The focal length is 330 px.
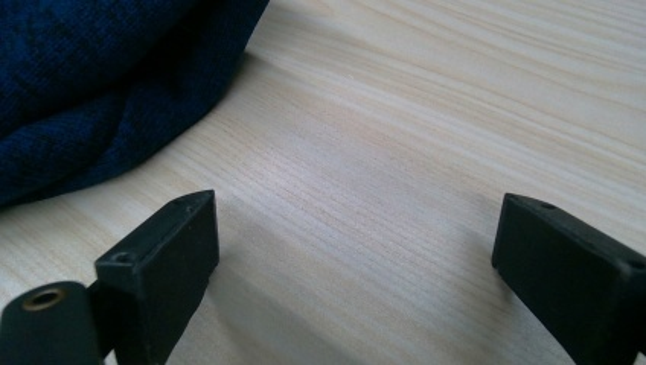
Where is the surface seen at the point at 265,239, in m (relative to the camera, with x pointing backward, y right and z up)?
(-0.107, -0.018, -0.019)

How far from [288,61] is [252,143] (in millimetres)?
44

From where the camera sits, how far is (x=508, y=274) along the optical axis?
8.5cm

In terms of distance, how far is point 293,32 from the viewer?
0.152m

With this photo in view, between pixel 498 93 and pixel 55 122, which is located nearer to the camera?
pixel 55 122

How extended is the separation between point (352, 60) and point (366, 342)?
0.111 m

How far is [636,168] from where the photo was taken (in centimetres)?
11.7

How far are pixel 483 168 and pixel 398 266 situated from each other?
1.93 inches

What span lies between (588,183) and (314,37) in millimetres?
123

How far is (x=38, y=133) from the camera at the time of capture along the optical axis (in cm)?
10.4

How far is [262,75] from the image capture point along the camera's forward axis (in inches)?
5.52

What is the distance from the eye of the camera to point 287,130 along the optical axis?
127mm

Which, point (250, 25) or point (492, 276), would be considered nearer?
point (492, 276)

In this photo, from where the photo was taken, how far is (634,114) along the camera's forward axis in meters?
0.128

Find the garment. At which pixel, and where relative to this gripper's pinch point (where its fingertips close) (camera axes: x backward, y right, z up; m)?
(92,92), offset (0.001, -0.087, 0.037)

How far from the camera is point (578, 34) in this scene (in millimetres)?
150

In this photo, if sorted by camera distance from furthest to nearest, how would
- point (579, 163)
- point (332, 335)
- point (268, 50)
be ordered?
point (268, 50), point (579, 163), point (332, 335)

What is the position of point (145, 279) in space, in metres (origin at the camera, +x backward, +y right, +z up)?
(-0.053, -0.029, -0.016)
